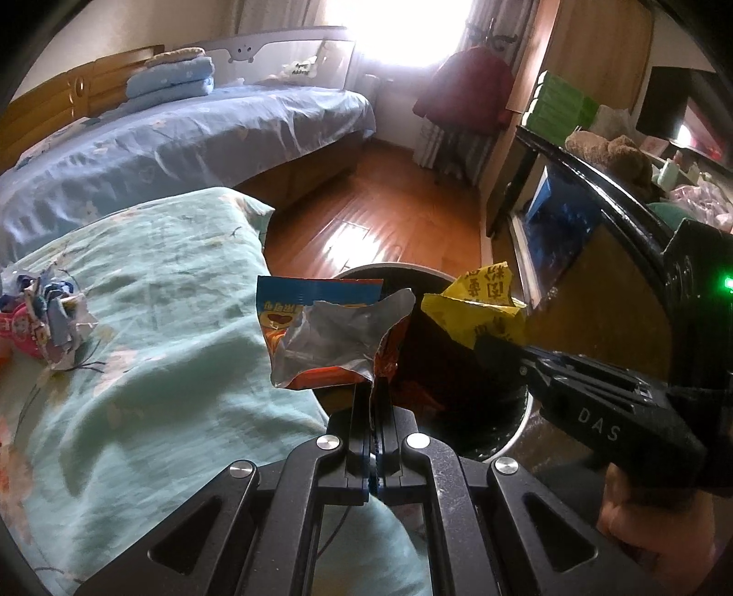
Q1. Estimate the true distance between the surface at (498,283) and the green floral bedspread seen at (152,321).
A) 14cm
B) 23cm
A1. B) 23cm

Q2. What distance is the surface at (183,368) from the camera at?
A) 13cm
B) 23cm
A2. A) 13cm

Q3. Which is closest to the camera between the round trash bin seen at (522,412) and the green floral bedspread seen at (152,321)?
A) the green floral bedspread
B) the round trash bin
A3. A) the green floral bedspread

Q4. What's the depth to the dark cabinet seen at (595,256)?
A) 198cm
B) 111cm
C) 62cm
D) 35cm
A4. D) 35cm

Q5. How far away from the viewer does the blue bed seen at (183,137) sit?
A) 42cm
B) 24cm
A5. A) 42cm

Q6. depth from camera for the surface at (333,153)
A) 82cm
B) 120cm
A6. B) 120cm

